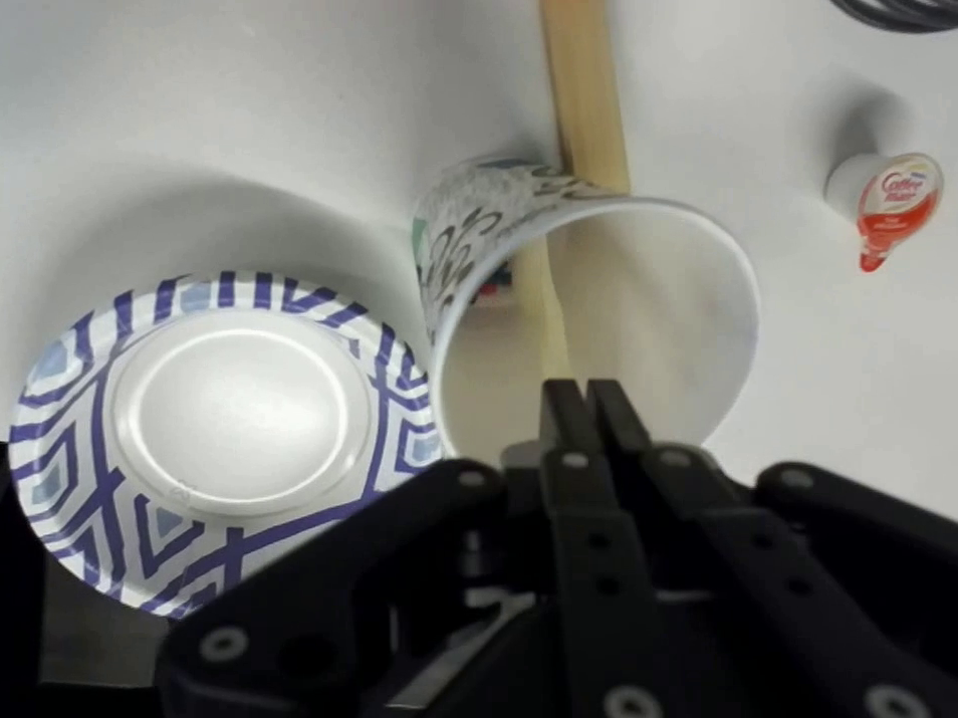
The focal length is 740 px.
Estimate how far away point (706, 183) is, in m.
0.297
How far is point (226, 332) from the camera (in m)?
0.276
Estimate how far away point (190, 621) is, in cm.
8.8
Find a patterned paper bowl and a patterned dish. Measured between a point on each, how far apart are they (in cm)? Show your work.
Patterned paper bowl: at (223, 420), depth: about 29.2 cm
Patterned dish: at (147, 540), depth: about 28.1 cm
Offset in the image plane: about 5.2 cm
Depth offset = 29.2 - 28.1 = 1.1 cm
Straight-line distance = sqrt(offset in the image plane^2 + depth offset^2) = sqrt(5.2^2 + 1.1^2) = 5.3 cm
